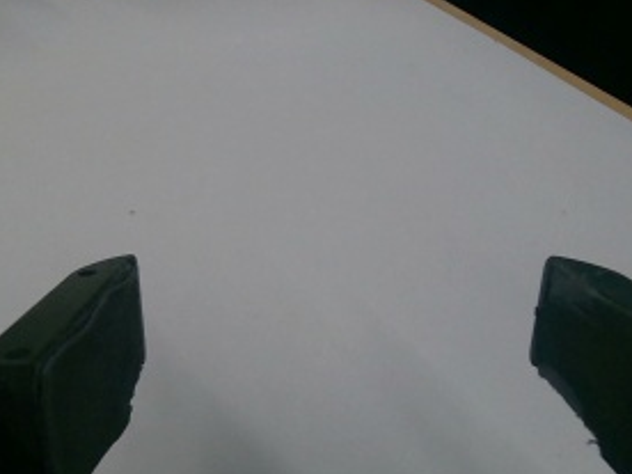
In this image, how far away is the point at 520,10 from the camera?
1468 millimetres

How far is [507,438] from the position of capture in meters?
0.16

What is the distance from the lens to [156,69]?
0.833 ft

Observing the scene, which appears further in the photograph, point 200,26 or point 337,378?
point 200,26

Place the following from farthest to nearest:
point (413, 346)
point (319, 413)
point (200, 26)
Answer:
point (200, 26) > point (413, 346) > point (319, 413)

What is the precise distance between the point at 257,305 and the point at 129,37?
18.6cm

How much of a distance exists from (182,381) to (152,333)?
18 mm

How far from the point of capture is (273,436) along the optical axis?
136 mm

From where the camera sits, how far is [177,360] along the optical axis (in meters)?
0.14

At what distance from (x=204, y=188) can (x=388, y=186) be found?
0.282 ft

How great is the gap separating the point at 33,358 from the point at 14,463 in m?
0.01

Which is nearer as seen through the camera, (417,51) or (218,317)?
(218,317)

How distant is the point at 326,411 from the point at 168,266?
71 millimetres

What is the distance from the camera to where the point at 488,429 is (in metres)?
0.16

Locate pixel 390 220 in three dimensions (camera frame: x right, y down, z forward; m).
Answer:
(0.032, -0.007, 0.218)

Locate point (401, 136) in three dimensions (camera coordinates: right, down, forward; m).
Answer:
(0.046, -0.054, 0.272)

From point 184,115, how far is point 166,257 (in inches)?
3.50

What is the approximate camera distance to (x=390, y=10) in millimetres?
413

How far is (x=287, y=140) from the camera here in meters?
0.24

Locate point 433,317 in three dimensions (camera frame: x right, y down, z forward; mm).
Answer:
(43, 30, 185)

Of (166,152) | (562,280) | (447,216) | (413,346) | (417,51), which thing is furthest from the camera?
(417,51)

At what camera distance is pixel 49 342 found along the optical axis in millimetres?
63

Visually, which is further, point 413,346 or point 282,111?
point 282,111
